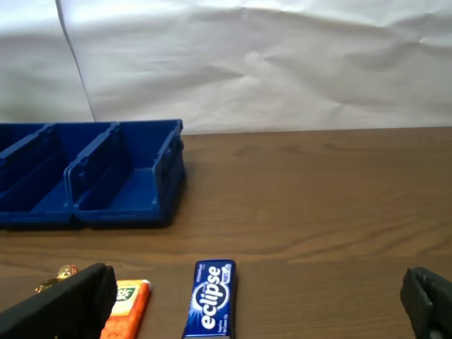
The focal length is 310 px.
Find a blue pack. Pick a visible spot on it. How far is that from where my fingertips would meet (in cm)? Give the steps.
Where the fingertips would meet: pixel (262, 267), depth: about 9.9 cm
Blue pack: pixel (209, 300), depth: about 26.1 cm
Forward = object depth - fingertip depth = 26.1 - 9.9 = 16.2 cm
Right of the fingertips: about -4.5 cm
Down from the fingertips: about 7.8 cm
Total distance = sqrt(forward^2 + right^2 + down^2) = sqrt(16.2^2 + (-4.5)^2 + 7.8^2) = 18.5 cm
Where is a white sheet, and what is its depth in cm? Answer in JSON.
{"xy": [291, 65], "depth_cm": 56.3}
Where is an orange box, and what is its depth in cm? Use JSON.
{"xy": [128, 301], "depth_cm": 26.7}
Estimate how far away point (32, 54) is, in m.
0.526
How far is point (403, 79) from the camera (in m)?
0.587
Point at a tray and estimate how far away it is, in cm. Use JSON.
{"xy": [132, 184], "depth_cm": 45.8}
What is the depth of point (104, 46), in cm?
52.6
